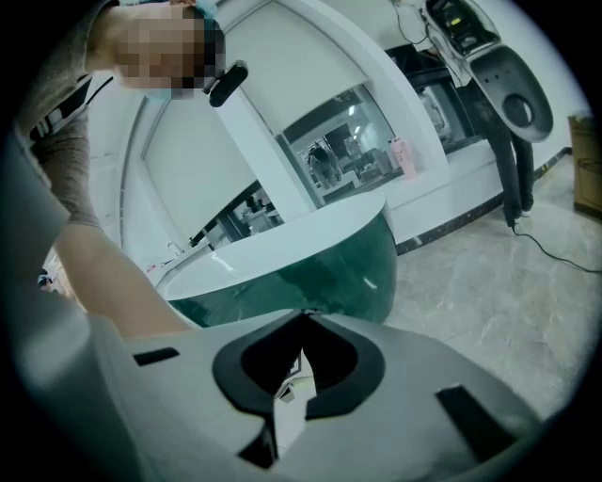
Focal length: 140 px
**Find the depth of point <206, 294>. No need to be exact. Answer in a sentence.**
The camera is separated from point <206, 294> by 413 millimeters.

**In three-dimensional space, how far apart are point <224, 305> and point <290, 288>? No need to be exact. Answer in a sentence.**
The 3D distance between point <224, 305> and point <290, 288> comes to 256 millimeters.

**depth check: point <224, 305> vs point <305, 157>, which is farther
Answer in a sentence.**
Out of point <224, 305> and point <305, 157>, the one further from the camera is point <305, 157>.

